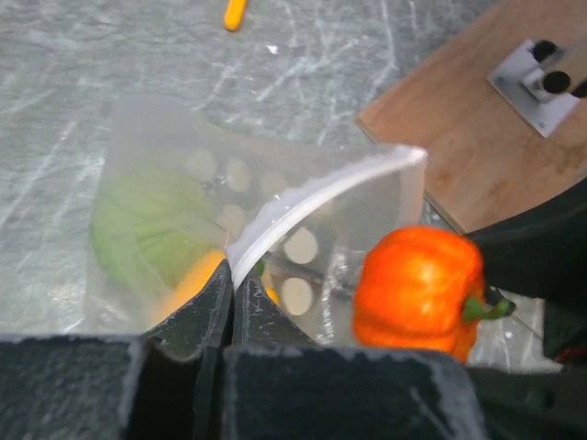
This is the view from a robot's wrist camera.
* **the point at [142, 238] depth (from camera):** 35.5 centimetres
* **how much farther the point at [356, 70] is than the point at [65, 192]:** 12.3 centimetres
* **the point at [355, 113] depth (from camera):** 45.1 centimetres
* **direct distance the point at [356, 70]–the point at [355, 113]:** 5.7 centimetres
